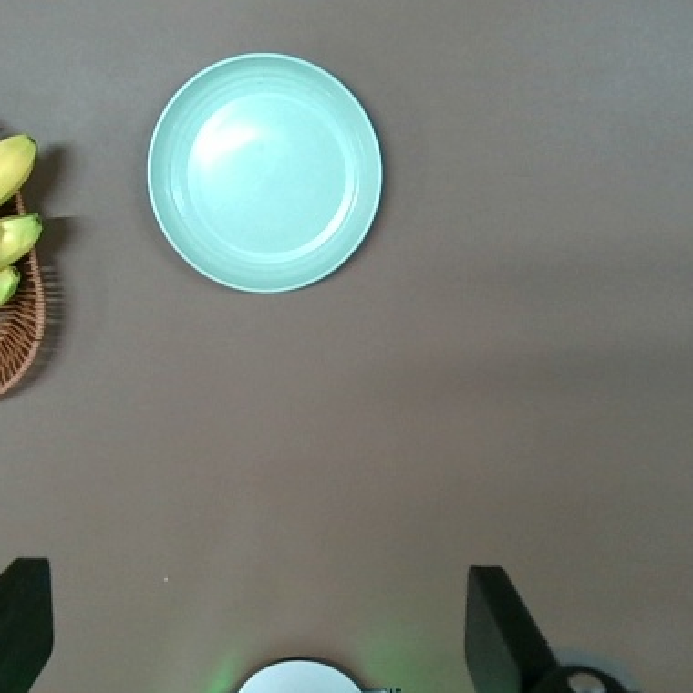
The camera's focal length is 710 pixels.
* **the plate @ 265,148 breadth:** 19.7 cm.
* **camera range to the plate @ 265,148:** 61.3 cm.
